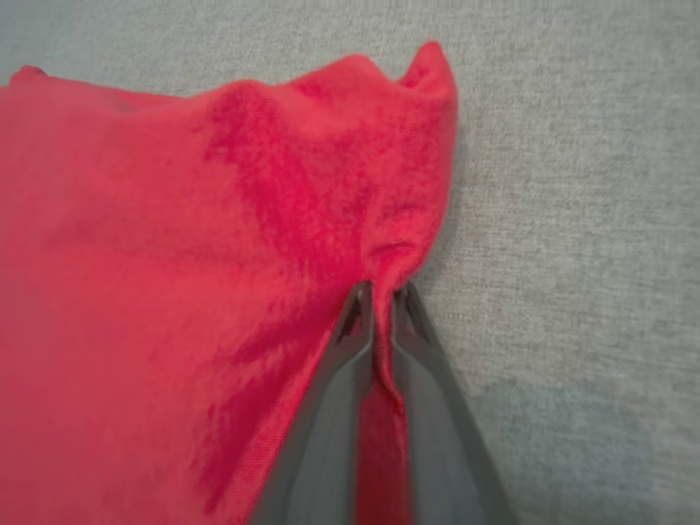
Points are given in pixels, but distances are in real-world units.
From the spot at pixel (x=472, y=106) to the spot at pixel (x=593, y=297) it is seven centimetres.
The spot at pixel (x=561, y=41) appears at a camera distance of eleven centimetres.
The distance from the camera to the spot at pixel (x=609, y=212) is nine centimetres.
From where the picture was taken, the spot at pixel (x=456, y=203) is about ten centimetres away.
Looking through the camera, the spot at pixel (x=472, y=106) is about eleven centimetres away.
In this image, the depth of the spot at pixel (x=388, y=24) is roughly thirteen centimetres.
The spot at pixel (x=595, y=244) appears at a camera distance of nine centimetres.
